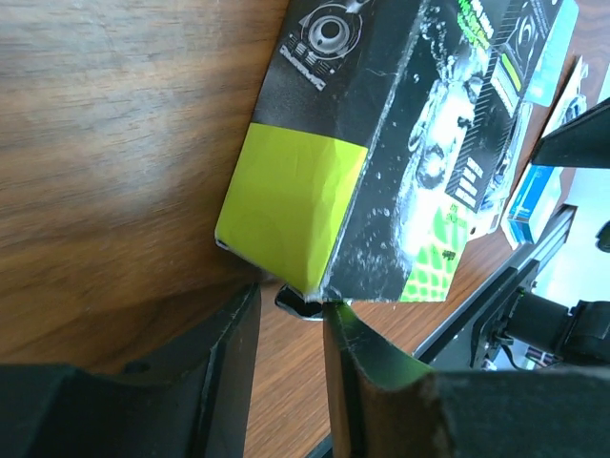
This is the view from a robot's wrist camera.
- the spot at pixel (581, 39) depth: 37.4 centimeters
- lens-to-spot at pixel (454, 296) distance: 34.7 centimeters
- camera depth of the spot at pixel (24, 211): 9.2 centimeters
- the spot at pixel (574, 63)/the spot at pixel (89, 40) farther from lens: the spot at pixel (574, 63)
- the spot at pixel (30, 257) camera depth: 9.5 centimeters
